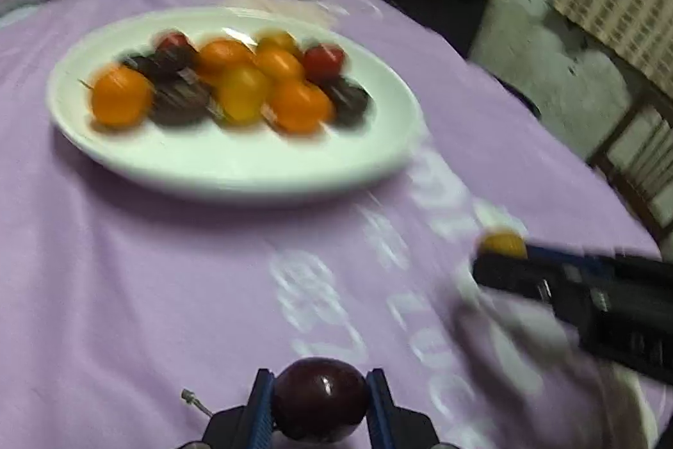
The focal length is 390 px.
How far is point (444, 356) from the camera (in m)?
0.18
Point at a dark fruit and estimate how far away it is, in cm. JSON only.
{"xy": [348, 96], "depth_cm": 25.1}
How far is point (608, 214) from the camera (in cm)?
30.8
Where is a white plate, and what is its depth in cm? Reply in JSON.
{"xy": [206, 160], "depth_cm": 21.2}
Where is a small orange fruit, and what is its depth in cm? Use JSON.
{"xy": [120, 93], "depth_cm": 18.8}
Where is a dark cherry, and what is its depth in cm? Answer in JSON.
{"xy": [319, 397], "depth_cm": 10.7}
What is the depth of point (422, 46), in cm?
43.7
